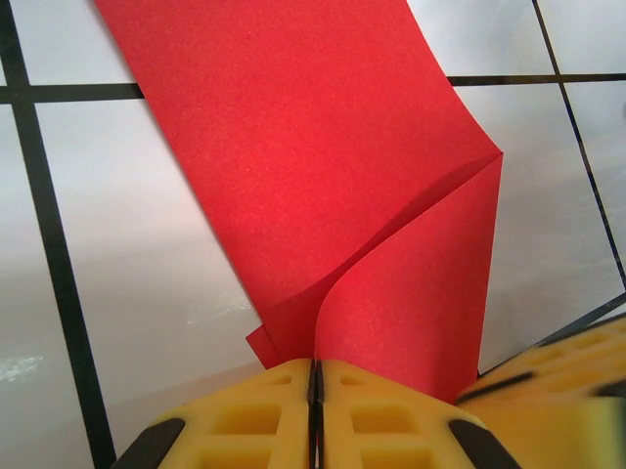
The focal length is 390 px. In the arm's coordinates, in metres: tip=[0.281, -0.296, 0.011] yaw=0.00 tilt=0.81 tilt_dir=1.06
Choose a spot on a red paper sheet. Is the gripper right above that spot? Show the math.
Red paper sheet: pixel (318, 129)
Going straight down, the gripper lands at: (309, 375)
Offset right in the image ≈ 0.001 m
Offset up in the image ≈ 0.067 m
Image right, in the arm's axes = (cos(yaw), sin(yaw)) = (cos(0.00), sin(0.00)) = (1.000, 0.000)
Image up, in the arm's axes = (-sin(yaw), cos(yaw)) = (0.000, 1.000)
Move = offset right × image right + offset up × image up = 0.001 × (1.000, 0.000) + 0.067 × (0.000, 1.000) = (0.001, 0.067) m
Target = tip + move = (0.281, -0.296) + (0.001, 0.067) = (0.282, -0.229) m
Length of the move = √(0.001² + 0.067²) = 0.067 m
Lined up (within 0.02 m)? 0.067 ≥ 0.02, so no
